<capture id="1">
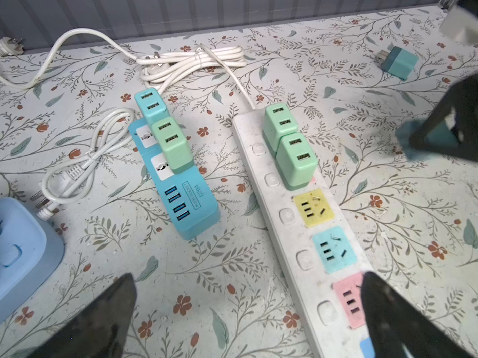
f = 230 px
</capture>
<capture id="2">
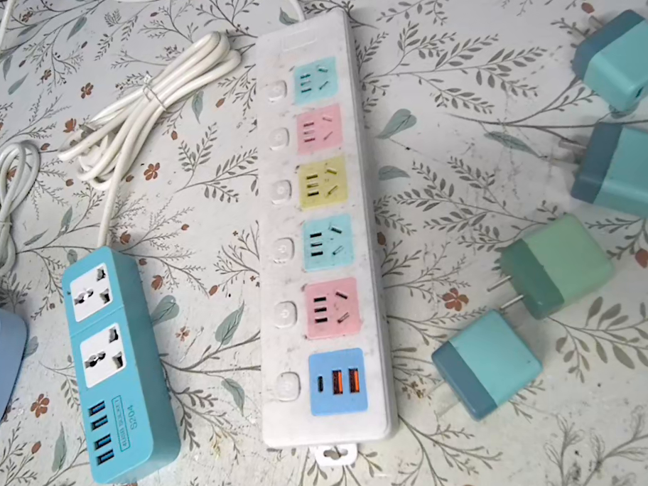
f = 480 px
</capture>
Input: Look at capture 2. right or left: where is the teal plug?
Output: Right
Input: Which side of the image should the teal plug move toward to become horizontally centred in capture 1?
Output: Left
